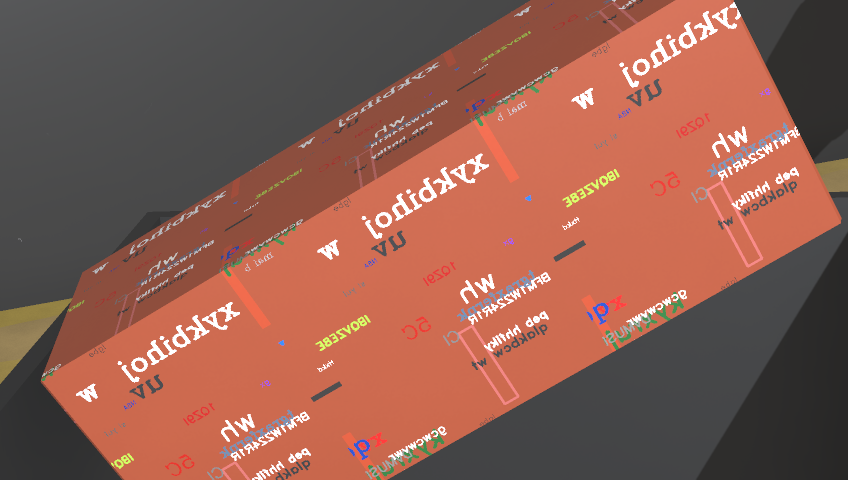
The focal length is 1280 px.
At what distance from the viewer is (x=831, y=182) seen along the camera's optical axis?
0.975 metres

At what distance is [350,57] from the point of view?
860mm

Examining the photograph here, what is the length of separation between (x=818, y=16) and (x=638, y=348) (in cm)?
60.0

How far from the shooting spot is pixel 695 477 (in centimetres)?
47.9

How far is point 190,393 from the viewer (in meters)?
0.325

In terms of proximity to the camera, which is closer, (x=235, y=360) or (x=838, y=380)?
(x=235, y=360)

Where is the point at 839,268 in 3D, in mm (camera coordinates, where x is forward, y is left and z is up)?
(445, -145, -10)

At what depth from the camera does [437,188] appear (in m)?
0.311

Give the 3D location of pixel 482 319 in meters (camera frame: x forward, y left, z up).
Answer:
(0.325, -0.015, -0.020)

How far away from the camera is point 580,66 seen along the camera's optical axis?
0.993 ft

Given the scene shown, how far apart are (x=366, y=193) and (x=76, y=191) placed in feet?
1.826

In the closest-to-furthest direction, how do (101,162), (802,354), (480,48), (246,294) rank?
(246,294), (480,48), (802,354), (101,162)

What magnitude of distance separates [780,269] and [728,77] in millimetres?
157

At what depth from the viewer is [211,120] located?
840 mm

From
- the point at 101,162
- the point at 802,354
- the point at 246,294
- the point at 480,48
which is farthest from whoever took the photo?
the point at 101,162

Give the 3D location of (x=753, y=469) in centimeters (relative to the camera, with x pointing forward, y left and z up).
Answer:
(47.5, -12.2, -8.5)

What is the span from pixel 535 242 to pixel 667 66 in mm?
54

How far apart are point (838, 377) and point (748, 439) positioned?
0.040m

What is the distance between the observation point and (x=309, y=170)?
344 mm

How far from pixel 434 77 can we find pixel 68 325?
0.120m

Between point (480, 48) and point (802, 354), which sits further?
point (802, 354)

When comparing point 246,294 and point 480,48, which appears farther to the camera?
point 480,48

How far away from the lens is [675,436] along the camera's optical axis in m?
0.473
